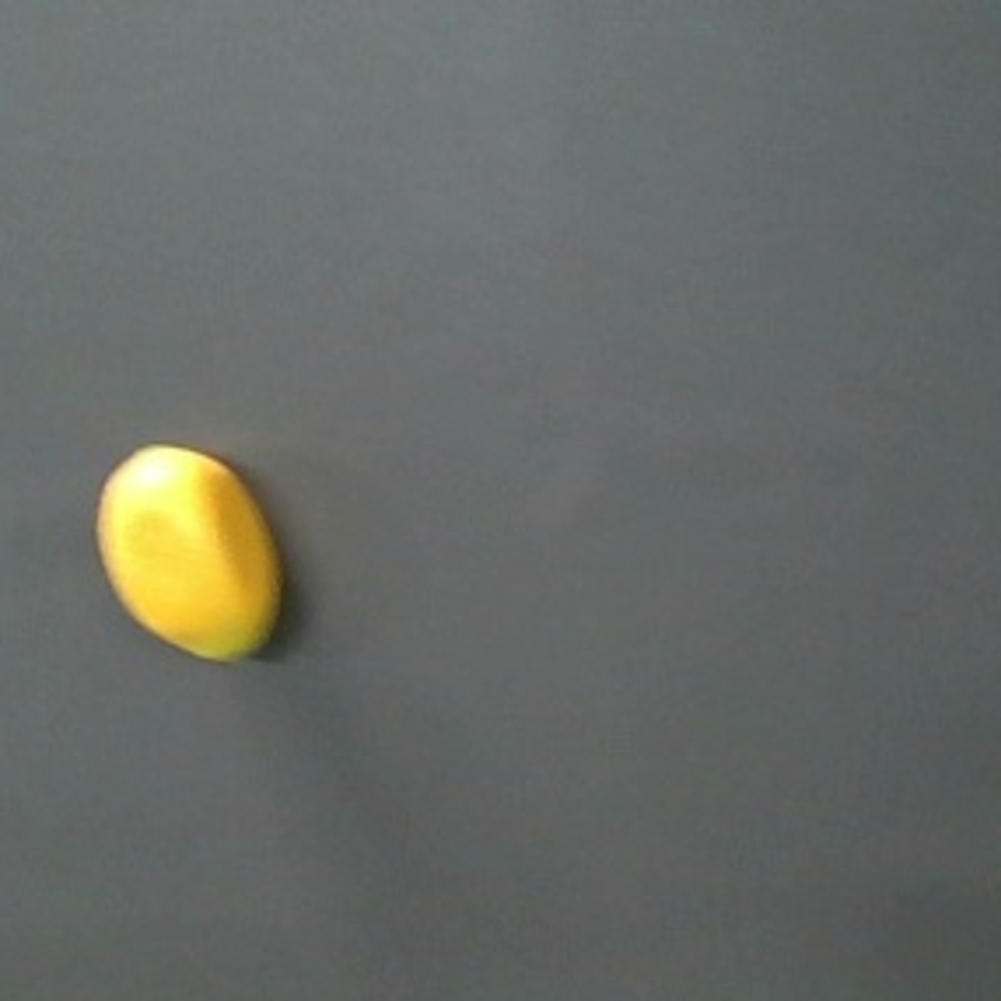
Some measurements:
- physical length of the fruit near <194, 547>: 8.6cm.
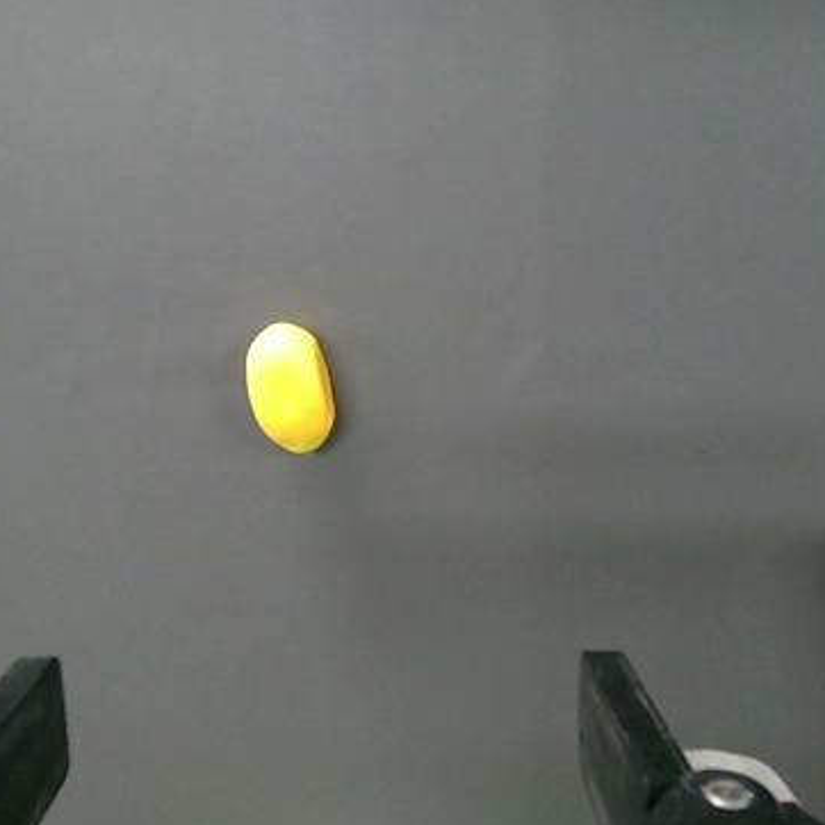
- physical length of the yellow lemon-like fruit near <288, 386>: 8.7cm.
